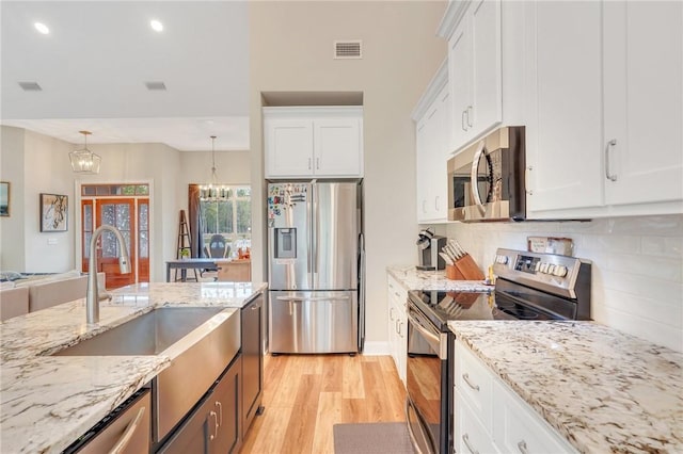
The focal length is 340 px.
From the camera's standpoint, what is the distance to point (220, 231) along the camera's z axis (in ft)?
26.3

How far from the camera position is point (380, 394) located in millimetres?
2654

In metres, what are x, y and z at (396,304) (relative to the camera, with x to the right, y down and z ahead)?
(0.46, 0.64, 2.86)

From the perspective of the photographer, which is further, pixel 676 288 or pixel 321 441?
pixel 321 441

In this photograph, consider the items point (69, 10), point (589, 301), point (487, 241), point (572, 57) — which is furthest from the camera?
point (69, 10)

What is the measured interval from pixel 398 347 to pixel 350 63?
273cm

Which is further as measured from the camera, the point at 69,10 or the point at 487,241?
the point at 69,10

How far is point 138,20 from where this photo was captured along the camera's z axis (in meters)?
4.13

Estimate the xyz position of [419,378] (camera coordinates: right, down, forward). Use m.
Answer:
(0.42, 0.82, 1.85)

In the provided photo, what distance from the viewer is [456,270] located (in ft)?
8.31

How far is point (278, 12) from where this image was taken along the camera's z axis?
3.39m

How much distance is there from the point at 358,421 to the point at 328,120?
8.81ft

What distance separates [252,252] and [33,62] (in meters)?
4.21

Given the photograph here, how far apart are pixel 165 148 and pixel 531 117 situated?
7.53m

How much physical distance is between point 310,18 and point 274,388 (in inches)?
135

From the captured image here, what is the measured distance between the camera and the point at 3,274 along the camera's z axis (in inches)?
163

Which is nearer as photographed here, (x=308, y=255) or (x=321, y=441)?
(x=321, y=441)

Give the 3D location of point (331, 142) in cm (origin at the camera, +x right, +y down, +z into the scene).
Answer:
(-10, -87, 352)

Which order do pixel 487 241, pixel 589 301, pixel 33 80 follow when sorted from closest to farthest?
pixel 589 301
pixel 487 241
pixel 33 80

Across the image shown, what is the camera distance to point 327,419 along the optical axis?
7.67ft

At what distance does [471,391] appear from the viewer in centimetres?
124

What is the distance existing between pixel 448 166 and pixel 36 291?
13.4ft

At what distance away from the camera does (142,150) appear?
7.06 meters
